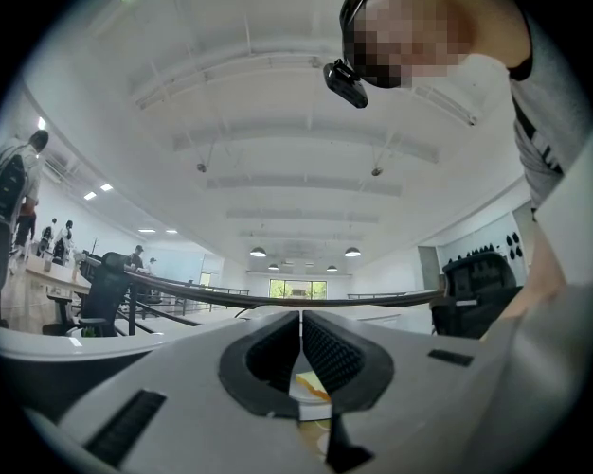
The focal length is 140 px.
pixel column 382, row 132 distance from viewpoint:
2.07 meters
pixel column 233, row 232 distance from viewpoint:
6.03 meters
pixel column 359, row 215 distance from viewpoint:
4.85 meters
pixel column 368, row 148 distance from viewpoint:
2.46 meters
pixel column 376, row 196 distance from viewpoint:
3.78 meters
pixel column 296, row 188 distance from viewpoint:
3.90 meters
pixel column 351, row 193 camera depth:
3.81 meters
